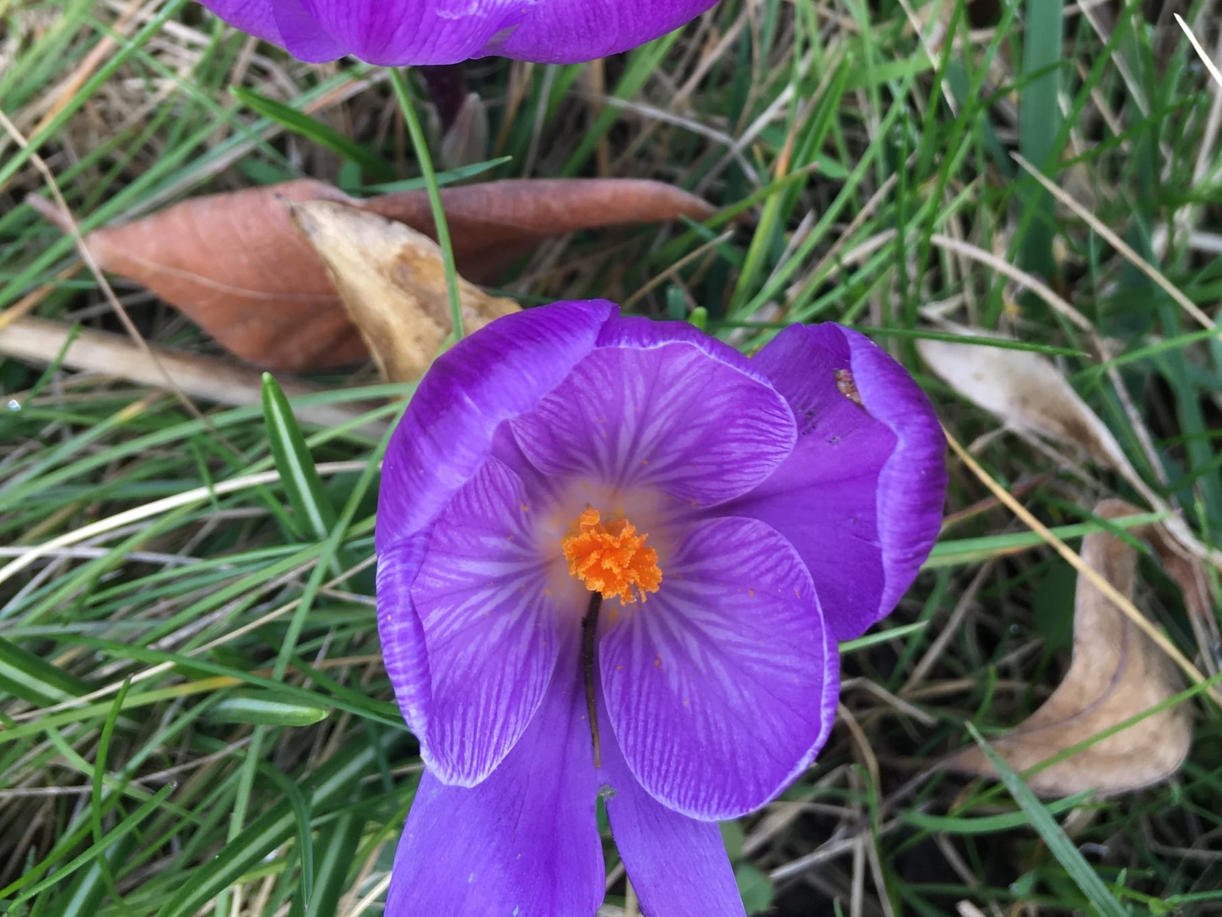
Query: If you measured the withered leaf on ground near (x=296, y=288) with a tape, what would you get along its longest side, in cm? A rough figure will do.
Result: 6
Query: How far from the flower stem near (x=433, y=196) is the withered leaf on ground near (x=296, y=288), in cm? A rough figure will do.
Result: 3
